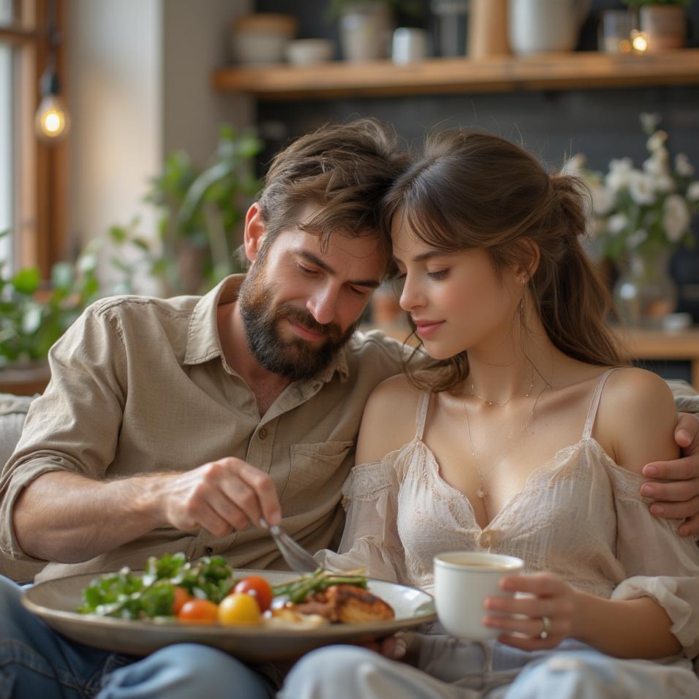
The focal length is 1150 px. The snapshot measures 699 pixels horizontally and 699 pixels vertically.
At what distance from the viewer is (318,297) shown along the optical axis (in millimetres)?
2038

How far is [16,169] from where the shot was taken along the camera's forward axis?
4584 millimetres

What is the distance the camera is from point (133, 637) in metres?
1.45

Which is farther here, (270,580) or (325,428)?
(325,428)

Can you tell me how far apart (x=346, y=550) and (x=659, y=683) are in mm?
665

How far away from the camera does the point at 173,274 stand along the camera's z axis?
442 cm

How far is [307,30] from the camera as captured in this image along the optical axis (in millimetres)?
5035

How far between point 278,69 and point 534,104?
3.47 feet

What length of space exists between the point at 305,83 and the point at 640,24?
1.34 metres

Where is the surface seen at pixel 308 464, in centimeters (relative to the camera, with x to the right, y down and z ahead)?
(-7, 21, 206)

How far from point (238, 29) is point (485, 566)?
150 inches

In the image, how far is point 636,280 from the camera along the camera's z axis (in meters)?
4.27

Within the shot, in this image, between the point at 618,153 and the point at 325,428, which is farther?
the point at 618,153

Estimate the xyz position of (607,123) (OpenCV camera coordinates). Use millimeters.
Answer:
(1049, -916, 4652)

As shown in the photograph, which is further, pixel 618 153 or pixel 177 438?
pixel 618 153

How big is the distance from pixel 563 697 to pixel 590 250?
296cm

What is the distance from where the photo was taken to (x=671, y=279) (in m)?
4.57

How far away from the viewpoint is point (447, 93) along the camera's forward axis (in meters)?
4.86

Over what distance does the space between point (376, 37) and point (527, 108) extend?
683 mm

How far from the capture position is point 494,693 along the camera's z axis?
1.55 metres

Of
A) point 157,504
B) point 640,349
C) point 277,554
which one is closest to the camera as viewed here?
point 157,504

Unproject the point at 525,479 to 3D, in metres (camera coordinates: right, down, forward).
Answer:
(0.29, 0.21, 1.87)

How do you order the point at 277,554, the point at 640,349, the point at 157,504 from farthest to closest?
the point at 640,349 > the point at 277,554 > the point at 157,504
